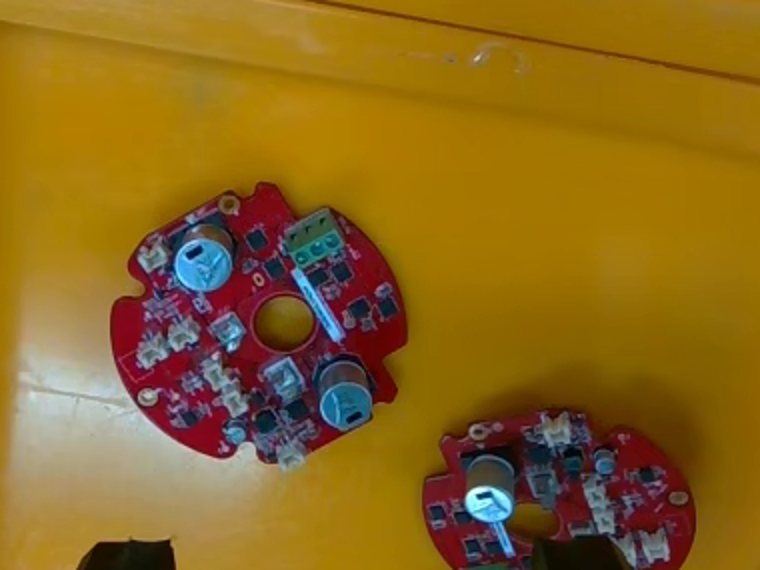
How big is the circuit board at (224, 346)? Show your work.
Actual span ≈ 9.0 cm
Endpoints: (137, 402), (376, 252)
Apparent span = √((376 - 137)² + (402 - 252)²) = 282 px
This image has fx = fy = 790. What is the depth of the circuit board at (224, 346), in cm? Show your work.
Distance = focal length × actual span / apparent span = 790 × 9.0 / 282 = 25.2 cm
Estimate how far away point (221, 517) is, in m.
0.287
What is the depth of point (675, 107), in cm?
16.4
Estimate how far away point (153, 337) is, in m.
0.244
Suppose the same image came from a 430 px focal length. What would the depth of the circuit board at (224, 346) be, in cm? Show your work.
Distance = focal length × actual span / apparent span = 430 × 9.0 / 282 = 13.7 cm
